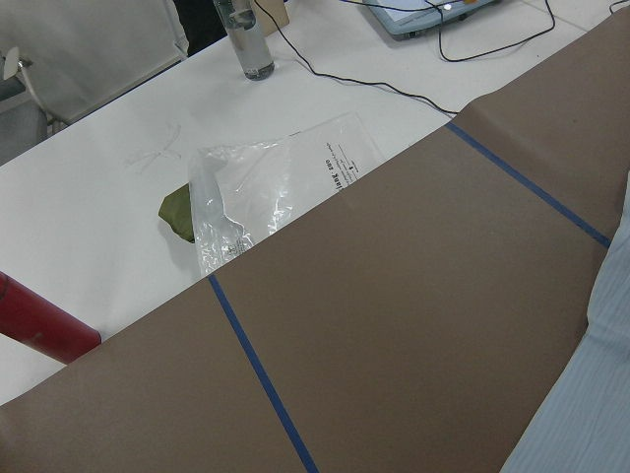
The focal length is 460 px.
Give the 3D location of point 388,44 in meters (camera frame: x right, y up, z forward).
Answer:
(0.154, 0.410, 0.967)

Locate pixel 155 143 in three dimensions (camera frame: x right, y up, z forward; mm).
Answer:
(-339, 202, 967)

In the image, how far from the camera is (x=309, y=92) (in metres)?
0.94

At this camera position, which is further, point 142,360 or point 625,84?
point 625,84

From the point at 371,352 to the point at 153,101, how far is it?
0.83m

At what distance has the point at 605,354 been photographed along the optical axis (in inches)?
17.56

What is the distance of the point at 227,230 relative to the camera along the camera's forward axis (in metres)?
0.73

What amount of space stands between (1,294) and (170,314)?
20.5 centimetres

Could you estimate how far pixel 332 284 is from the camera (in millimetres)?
563

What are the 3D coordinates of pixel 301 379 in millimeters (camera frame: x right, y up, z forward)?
(-15, -155, 505)

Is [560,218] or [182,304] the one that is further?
[182,304]

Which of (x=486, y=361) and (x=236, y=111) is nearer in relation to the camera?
(x=486, y=361)

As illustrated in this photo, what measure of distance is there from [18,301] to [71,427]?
0.18m

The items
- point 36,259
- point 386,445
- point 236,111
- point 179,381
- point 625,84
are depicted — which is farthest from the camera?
point 236,111

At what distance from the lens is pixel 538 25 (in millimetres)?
893

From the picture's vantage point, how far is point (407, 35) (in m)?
0.97

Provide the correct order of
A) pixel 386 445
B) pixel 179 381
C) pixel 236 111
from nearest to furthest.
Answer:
1. pixel 386 445
2. pixel 179 381
3. pixel 236 111

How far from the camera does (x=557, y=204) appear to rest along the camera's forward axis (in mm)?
550

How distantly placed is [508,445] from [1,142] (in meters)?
1.94

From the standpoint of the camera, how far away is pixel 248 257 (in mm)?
614

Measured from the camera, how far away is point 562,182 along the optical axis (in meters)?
0.56

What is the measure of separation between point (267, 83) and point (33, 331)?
65.5 centimetres

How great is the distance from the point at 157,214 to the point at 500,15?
0.79 m
